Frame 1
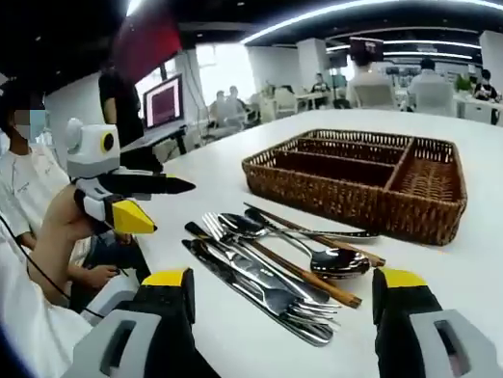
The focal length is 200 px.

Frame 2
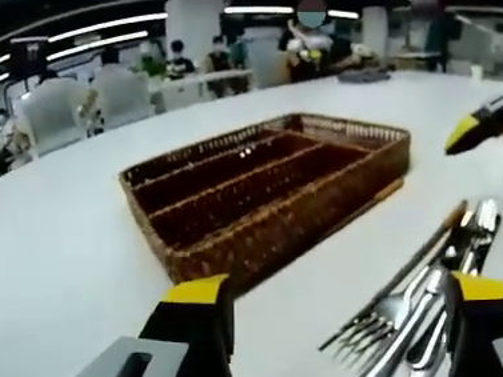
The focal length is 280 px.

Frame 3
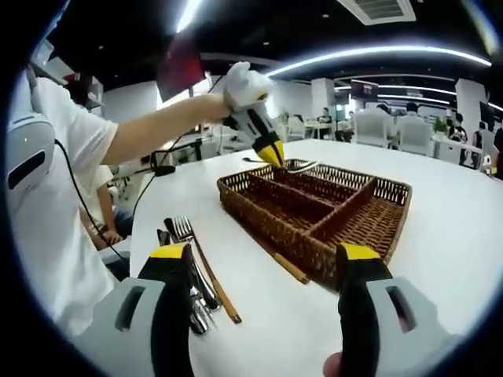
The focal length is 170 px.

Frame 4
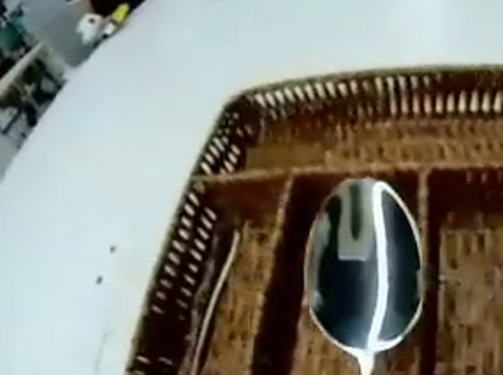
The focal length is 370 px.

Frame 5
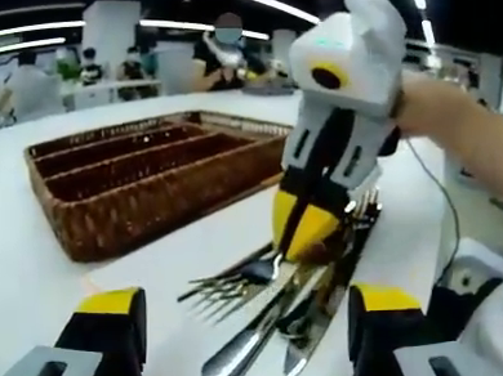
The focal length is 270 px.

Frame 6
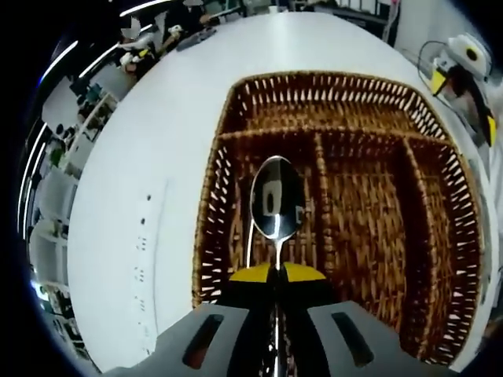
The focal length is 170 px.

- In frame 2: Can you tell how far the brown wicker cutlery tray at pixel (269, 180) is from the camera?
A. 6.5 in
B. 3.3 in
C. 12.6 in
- C
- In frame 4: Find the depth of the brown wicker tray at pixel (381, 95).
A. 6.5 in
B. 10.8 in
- B
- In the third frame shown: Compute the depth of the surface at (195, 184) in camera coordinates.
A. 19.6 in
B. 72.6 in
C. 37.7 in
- A
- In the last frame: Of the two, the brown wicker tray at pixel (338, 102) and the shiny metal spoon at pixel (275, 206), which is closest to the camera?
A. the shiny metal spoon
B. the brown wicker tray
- A
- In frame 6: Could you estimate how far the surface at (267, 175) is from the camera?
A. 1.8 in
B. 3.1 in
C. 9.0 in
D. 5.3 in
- D
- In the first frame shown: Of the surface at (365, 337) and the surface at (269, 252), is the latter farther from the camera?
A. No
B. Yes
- B
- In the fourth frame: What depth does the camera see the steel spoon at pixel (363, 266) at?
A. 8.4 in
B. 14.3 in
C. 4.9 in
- C
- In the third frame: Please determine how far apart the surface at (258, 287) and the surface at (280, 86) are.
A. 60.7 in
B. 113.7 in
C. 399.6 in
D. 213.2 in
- D
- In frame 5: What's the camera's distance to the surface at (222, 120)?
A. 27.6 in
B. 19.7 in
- B
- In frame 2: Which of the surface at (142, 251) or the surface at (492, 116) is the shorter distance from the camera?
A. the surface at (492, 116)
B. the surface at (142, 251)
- A
